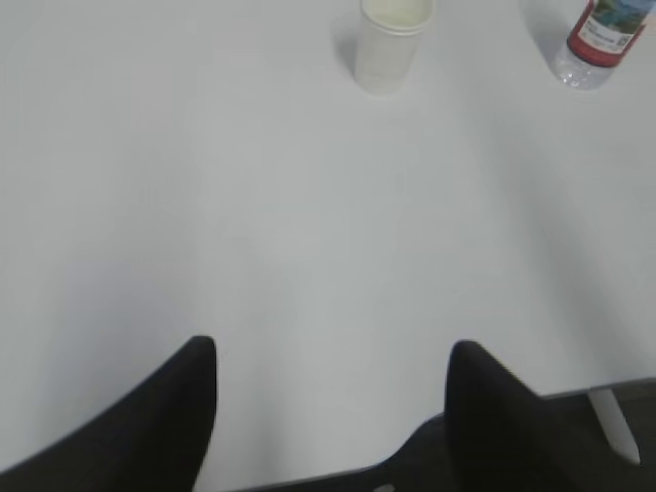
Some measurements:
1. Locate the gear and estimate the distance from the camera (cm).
no gear in this image
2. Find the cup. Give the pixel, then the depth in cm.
(x=390, y=43), 46.2 cm
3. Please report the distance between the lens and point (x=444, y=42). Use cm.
59.8
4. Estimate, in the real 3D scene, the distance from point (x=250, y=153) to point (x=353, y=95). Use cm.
13.5
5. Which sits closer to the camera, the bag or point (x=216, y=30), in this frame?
not in view
